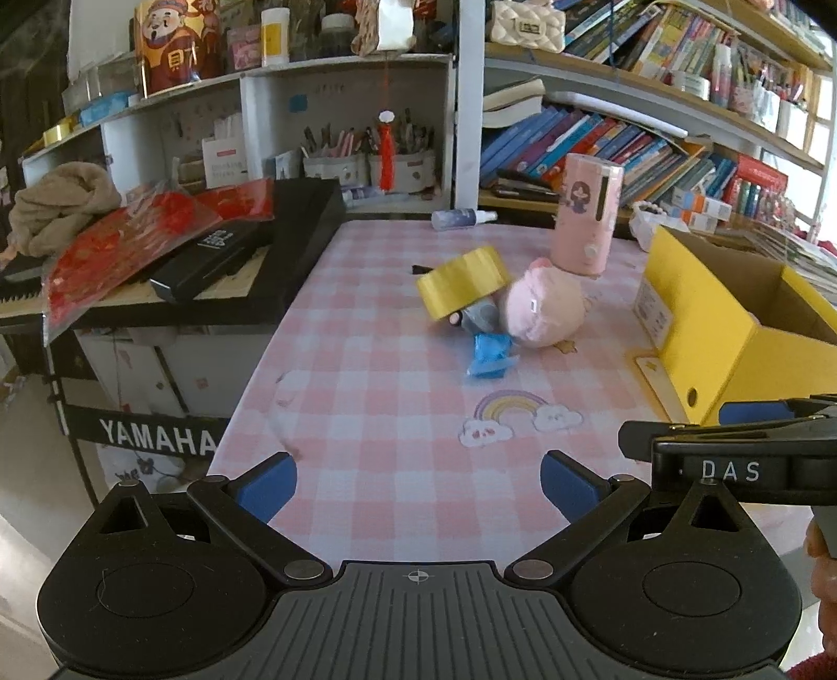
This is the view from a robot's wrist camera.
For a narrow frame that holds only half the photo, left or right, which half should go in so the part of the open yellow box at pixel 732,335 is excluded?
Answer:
left
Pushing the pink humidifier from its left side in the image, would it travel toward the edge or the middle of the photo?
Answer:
the edge
